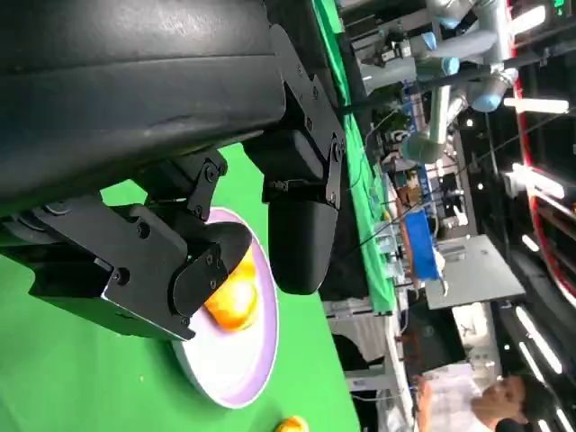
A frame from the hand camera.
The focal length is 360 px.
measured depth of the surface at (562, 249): 183 inches
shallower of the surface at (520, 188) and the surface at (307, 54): The surface at (307, 54)
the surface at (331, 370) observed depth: 27 inches
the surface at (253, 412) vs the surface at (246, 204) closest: The surface at (253, 412)
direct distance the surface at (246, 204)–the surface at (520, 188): 206 inches
